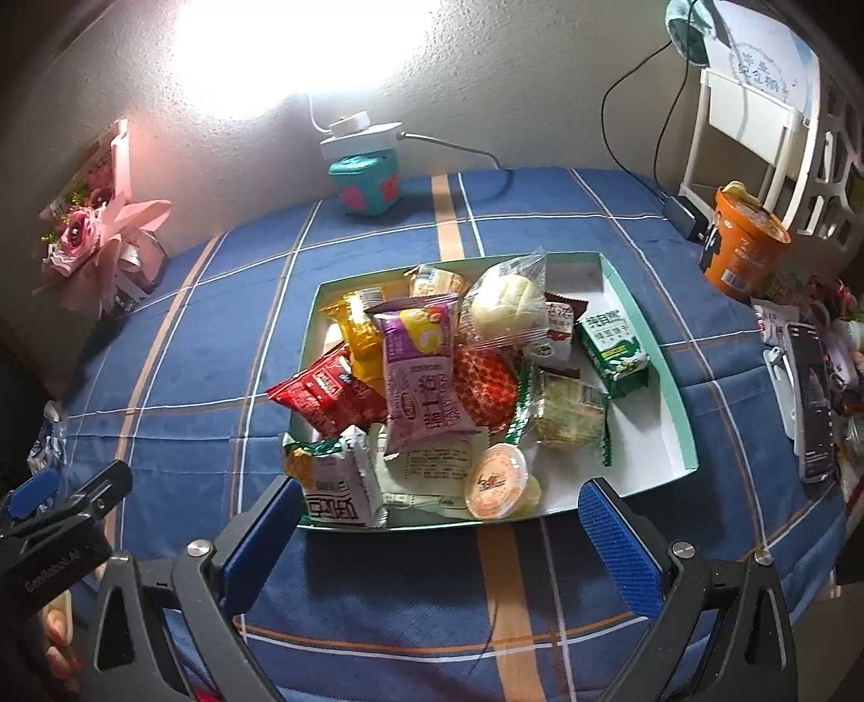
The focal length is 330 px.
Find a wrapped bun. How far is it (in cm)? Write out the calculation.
Pixel: (508, 314)
Edges: (463, 302), (545, 299)
Size in the image = √((545 - 463)² + (302 - 299)²) = 82 px
True size ≈ 6.1 cm
Distance from the camera = focal length × true size / size in the image = 330 × 6.1 / 82 = 24.5 cm
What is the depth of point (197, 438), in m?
0.270
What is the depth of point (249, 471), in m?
0.247
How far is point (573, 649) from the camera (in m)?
0.147
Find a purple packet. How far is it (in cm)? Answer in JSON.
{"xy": [424, 373], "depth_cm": 20.3}
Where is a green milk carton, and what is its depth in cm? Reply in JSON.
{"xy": [613, 346], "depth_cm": 23.3}
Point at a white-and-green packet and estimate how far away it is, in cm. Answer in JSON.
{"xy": [335, 486], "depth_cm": 18.2}
